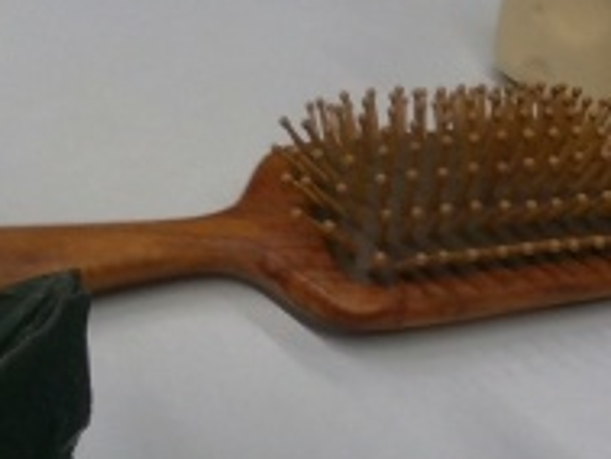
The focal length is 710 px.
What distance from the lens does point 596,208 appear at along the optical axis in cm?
20.0

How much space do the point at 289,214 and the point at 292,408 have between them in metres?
0.058

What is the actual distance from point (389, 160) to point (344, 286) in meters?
0.041

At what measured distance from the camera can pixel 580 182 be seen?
0.201 metres

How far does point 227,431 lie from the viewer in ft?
0.542

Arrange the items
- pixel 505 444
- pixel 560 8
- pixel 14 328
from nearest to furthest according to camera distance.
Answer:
pixel 14 328 < pixel 505 444 < pixel 560 8

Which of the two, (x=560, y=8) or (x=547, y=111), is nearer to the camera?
(x=547, y=111)

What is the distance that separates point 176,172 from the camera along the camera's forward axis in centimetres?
24.5

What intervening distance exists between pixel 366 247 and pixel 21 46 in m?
0.206

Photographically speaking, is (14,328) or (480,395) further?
(480,395)

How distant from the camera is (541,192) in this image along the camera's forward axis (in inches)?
7.79

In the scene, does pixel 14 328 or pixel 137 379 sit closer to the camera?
pixel 14 328

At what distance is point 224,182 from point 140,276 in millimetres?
61

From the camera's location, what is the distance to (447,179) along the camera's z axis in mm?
191

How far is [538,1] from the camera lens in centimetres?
27.7

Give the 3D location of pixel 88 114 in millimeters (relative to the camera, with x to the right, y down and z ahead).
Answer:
(-82, -44, 272)

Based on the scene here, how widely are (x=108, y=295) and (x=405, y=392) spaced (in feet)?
0.283

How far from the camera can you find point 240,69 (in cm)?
30.7

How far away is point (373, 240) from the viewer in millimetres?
187

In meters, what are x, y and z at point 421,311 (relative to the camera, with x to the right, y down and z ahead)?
(0.030, 0.022, 0.181)

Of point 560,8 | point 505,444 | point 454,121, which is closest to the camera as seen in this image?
point 505,444

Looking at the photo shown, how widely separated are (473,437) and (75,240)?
0.377 ft

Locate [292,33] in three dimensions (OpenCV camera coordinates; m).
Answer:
(-0.006, -0.092, 0.339)
